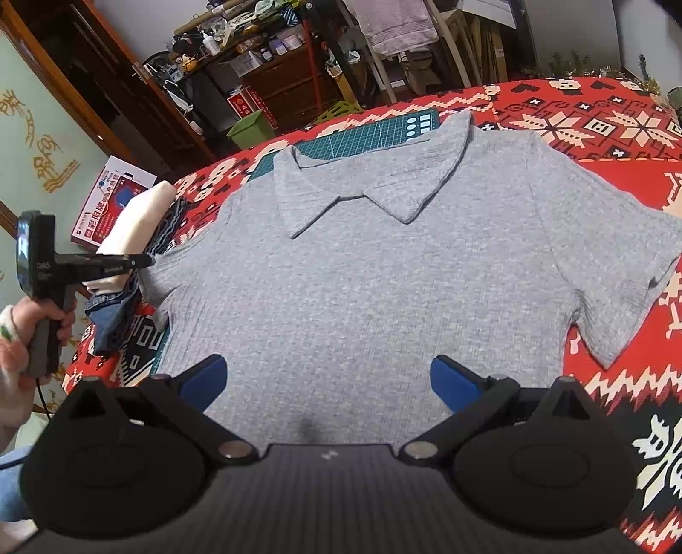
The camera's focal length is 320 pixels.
**Question:** Which is further off, the grey polo shirt seen at (384, 273) or the cluttered shelf seen at (256, 56)?
**Answer:** The cluttered shelf

**Question:** How far into the scene is the spot at pixel (404, 35), counting from the camera?
**Answer:** 0.86m

**Question:** Give me the range from the camera to the green cutting mat seen at (375, 134).
**Answer:** 0.40m

**Question:** Checking: how far is the spot at pixel (117, 110) from my camera right now?
**Answer:** 2.28m

**Question:** How far into the scene is the spot at pixel (191, 463), counting from the camera?
**Answer:** 0.05m

**Question:** From this vantage point, how far off is the spot at pixel (207, 56)?
**Answer:** 1.56m

**Question:** So how far away from us is the spot at pixel (146, 89) in this picture?
**Answer:** 1.68m

